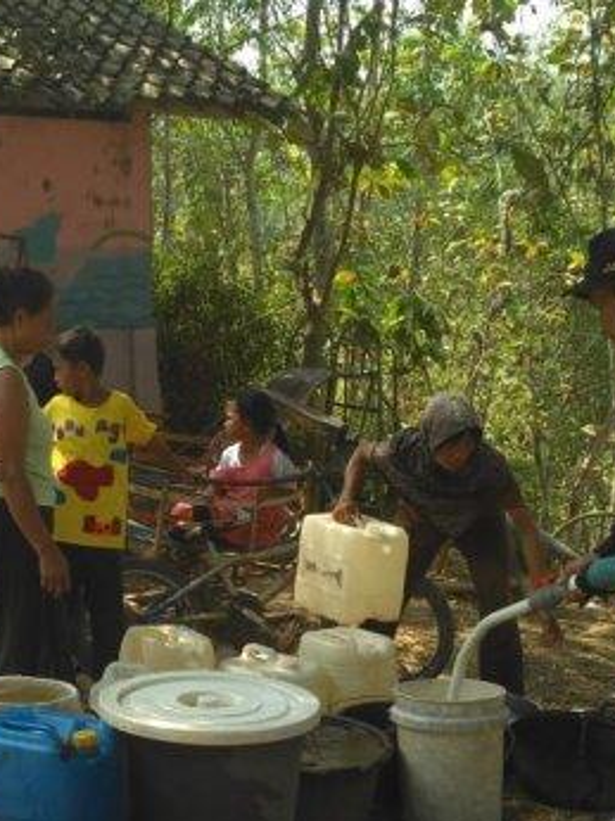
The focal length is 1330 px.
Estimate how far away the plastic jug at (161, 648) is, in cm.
487.5
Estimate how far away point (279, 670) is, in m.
4.645
